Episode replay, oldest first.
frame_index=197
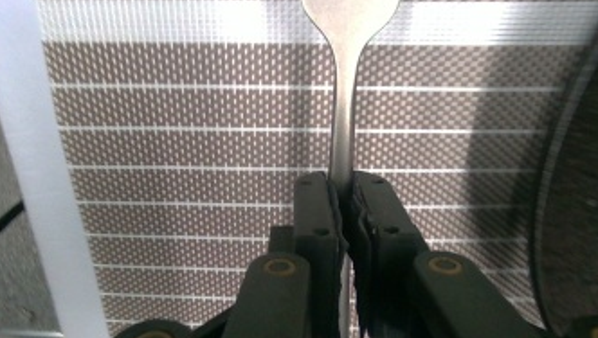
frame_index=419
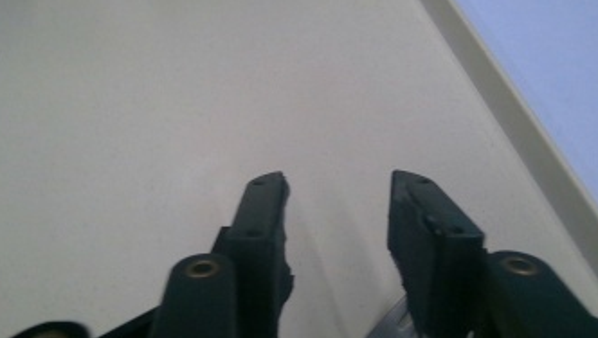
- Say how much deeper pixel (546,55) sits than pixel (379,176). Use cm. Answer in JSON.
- {"estimate_cm": 2.8}
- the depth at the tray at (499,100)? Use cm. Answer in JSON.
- {"estimate_cm": 17.2}
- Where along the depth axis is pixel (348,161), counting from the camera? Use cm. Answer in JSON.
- {"estimate_cm": 17.0}
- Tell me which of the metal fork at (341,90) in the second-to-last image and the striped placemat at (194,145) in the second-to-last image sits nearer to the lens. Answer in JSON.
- {"estimate": "metal fork"}
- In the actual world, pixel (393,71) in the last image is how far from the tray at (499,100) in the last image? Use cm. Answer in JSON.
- {"estimate_cm": 5.0}
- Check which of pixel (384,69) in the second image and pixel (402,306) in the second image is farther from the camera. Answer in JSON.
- {"estimate": "pixel (384,69) in the second image"}
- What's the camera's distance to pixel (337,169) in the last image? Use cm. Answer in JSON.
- {"estimate_cm": 16.9}
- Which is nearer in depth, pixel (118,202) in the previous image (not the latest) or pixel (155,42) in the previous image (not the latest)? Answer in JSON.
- {"estimate": "pixel (155,42) in the previous image (not the latest)"}
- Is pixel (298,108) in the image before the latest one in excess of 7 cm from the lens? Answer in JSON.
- {"estimate": true}
